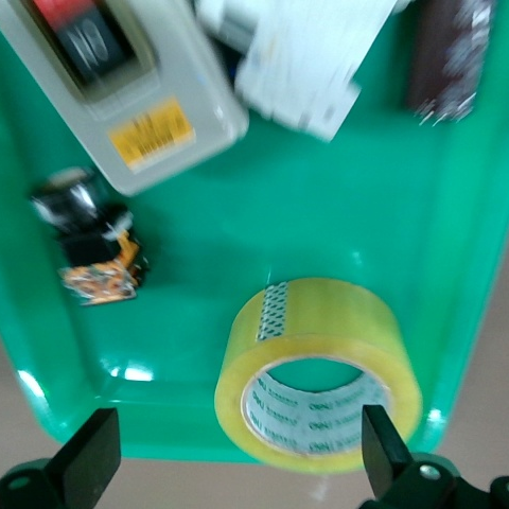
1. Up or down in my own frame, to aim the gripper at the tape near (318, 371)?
Down
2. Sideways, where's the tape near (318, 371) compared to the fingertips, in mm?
43mm right
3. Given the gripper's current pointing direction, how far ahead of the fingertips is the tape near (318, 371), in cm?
About 10.5cm
